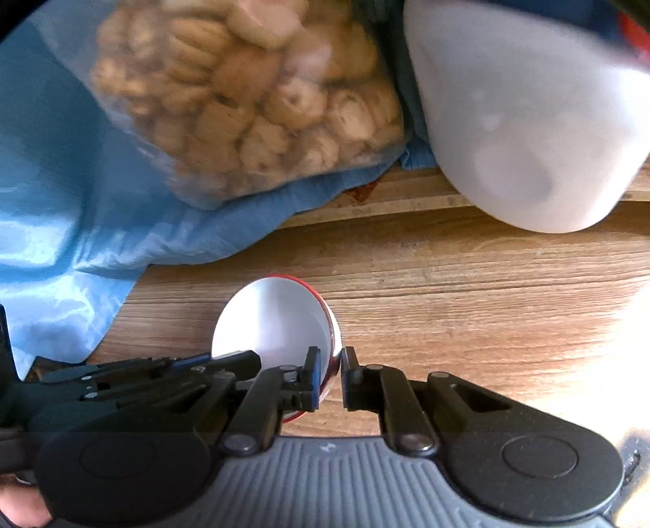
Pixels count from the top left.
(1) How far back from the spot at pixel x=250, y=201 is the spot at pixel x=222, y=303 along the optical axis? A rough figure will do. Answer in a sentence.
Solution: The extra depth of the spot at pixel x=222, y=303 over the spot at pixel x=250, y=201 is 79 mm.
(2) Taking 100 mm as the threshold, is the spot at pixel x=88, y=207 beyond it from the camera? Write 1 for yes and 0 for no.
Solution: 1
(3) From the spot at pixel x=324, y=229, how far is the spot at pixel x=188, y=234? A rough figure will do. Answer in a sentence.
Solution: Taking depth into account, the spot at pixel x=324, y=229 and the spot at pixel x=188, y=234 are 109 mm apart.
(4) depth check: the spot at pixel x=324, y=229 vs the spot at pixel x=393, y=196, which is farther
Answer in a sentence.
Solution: Between the spot at pixel x=324, y=229 and the spot at pixel x=393, y=196, the greater distance from the camera belongs to the spot at pixel x=324, y=229.
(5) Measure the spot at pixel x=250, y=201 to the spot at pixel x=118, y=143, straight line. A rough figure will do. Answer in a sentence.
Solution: Measured point to point, the spot at pixel x=250, y=201 and the spot at pixel x=118, y=143 are 166 mm apart.
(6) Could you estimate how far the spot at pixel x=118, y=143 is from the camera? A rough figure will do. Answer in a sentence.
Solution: The camera depth at the spot at pixel x=118, y=143 is 210 mm.
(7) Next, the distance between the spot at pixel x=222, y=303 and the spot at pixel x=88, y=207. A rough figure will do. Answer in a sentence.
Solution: Taking depth into account, the spot at pixel x=222, y=303 and the spot at pixel x=88, y=207 are 204 mm apart.
